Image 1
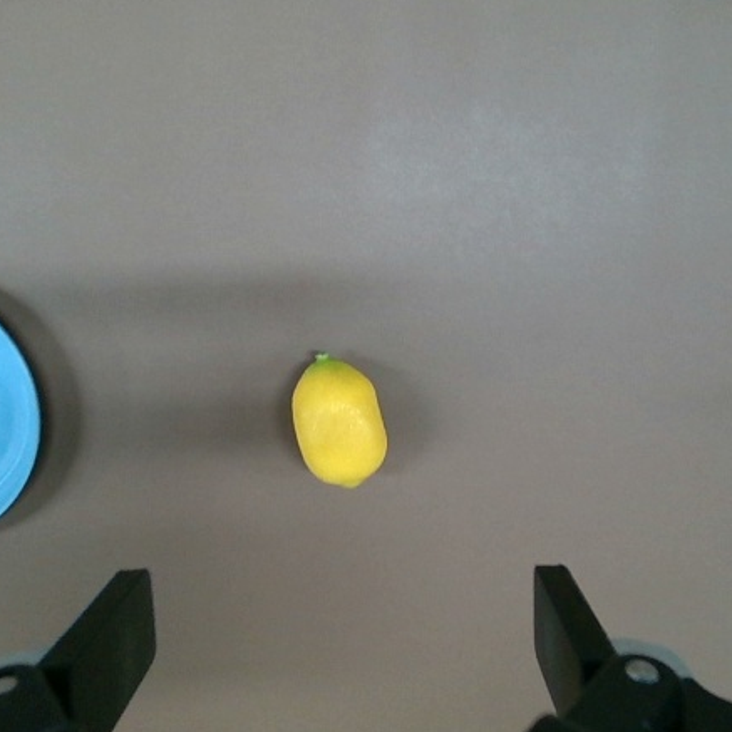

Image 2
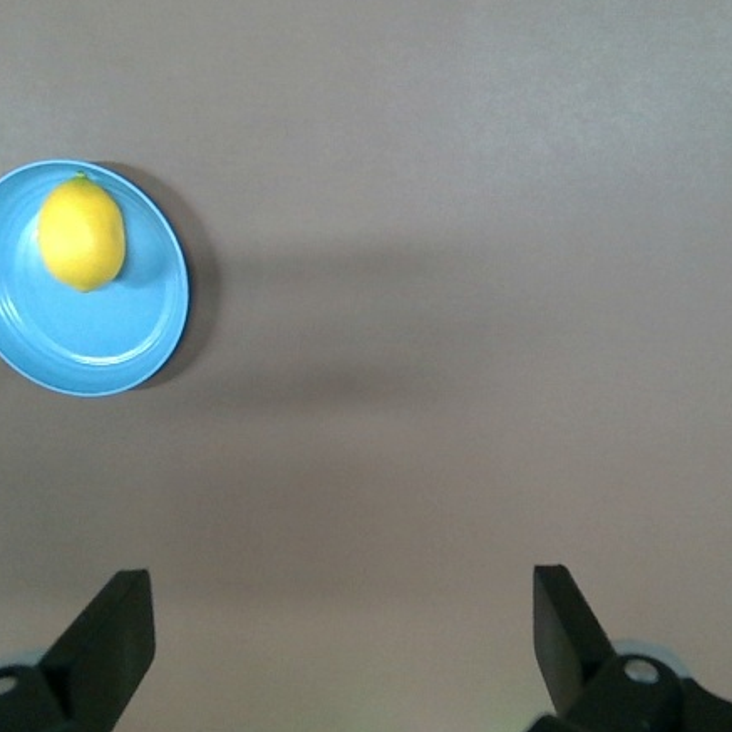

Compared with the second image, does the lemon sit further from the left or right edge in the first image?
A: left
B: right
A
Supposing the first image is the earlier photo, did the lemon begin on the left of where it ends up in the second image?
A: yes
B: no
B
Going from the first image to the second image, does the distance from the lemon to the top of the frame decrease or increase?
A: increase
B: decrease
B
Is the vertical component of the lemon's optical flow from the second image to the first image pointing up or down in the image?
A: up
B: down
B
